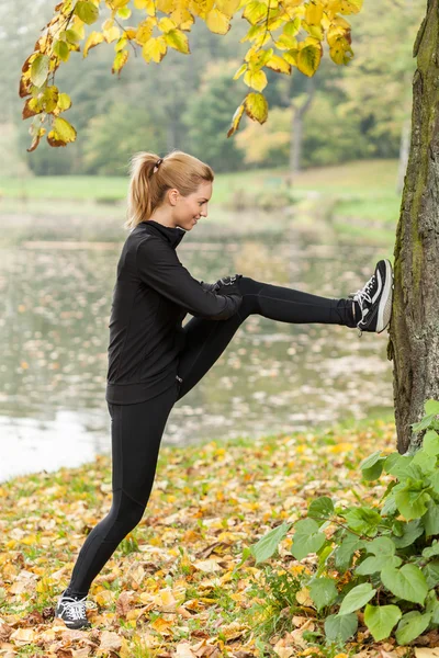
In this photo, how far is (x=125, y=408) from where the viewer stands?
600 cm

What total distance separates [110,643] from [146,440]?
0.84 metres

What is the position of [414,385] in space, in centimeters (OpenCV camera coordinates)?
(76, 22, 589)

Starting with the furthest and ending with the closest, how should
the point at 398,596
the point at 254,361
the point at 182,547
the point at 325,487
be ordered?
1. the point at 254,361
2. the point at 325,487
3. the point at 182,547
4. the point at 398,596

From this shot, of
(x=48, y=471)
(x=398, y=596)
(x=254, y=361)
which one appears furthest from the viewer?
(x=254, y=361)

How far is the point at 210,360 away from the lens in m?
6.60

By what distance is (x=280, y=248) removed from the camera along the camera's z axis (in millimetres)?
48749

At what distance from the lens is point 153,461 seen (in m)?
6.06

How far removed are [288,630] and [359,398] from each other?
43.0 feet

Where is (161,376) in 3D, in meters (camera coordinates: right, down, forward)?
(-0.24, 0.20, 6.16)

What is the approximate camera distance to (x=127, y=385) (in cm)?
602

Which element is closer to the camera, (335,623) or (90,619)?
(335,623)

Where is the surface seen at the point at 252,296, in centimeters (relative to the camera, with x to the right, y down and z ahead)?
(14, -14, 641)

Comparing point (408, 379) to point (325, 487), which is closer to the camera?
point (408, 379)

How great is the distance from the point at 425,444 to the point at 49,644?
5.76 ft

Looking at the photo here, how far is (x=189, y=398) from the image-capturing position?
1828cm

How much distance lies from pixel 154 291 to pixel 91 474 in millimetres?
5805

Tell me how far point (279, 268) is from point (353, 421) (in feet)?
80.3

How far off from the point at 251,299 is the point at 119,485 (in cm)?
100

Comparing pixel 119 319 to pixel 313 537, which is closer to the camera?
pixel 313 537

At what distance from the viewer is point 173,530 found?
27.4 ft

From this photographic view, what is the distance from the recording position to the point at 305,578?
5.74 metres

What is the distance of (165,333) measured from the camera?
245 inches
